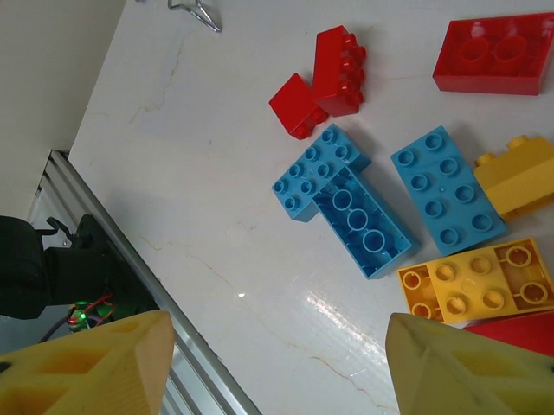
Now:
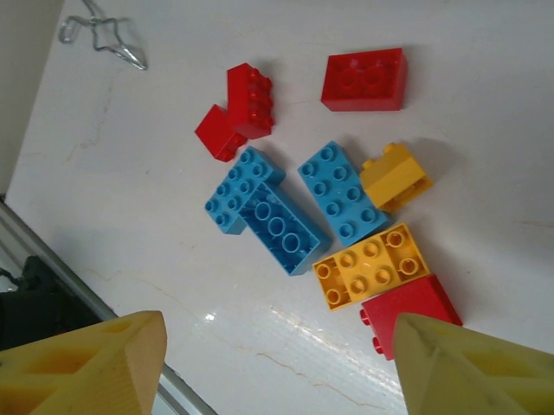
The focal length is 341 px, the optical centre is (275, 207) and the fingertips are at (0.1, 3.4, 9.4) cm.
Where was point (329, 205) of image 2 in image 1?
[429, 203]
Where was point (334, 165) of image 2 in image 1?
[442, 156]
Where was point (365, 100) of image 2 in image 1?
[493, 79]
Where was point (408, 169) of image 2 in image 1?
[549, 172]
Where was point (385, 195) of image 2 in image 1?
[514, 200]
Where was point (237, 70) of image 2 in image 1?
[330, 34]
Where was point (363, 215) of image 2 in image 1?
[474, 221]
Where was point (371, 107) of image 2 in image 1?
[499, 89]
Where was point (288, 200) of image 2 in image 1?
[373, 191]
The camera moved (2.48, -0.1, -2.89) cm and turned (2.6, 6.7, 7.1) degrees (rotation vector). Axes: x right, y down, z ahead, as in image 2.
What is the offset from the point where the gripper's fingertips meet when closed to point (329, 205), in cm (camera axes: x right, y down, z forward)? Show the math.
Match in image 1: (429, 203)
Lens distortion: small
Corrected for the turn = (429, 203) rotated by (-2.6, -6.7, -7.1) degrees = (383, 203)
Shift in x = 383 - 329 = 54 px
Pixels from centre = 383 - 275 = 108 px
Depth = (focal length · move right - pixels from centre · move ahead) / shift = (341 · 2.48 - 108 · (-2.89)) / 54 = (845.68 - (-312.12)) / 54 = 1157.8 / 54 = 21.4 cm
Right of the camera = (x - centre x) · depth / focal length = (329 - 275) · 21.4 / 341 = 3.4 cm
Down from the camera = (y - centre y) · depth / focal length = (205 - 207) · 21.4 / 341 = -0.1 cm
From the fingertips = (right, down, depth) - fingertips = (3.4, -0.1, 21.4) - (0.1, 3.4, 9.4) = (3.3, -3.5, 12.0) cm
Would closing now pinch that exact spot? no
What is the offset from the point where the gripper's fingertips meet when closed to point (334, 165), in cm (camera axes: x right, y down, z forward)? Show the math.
Match in image 1: (442, 156)
Lens distortion: small
Corrected for the turn = (442, 156) rotated by (-2.6, -6.7, -7.1) degrees = (388, 157)
Shift in x = 388 - 334 = 54 px
Pixels from centre = 388 - 275 = 113 px
Depth = (focal length · move right - pixels from centre · move ahead) / shift = (341 · 2.48 - 113 · (-2.89)) / 54 = (845.68 - (-326.57)) / 54 = 1172.25 / 54 = 21.7 cm
Right of the camera = (x - centre x) · depth / focal length = (334 - 275) · 21.7 / 341 = 3.8 cm
Down from the camera = (y - centre y) · depth / focal length = (165 - 207) · 21.7 / 341 = -2.7 cm
From the fingertips = (right, down, depth) - fingertips = (3.8, -2.7, 21.7) - (0.1, 3.4, 9.4) = (3.7, -6.1, 12.3) cm
Would closing now pinch that exact spot? no
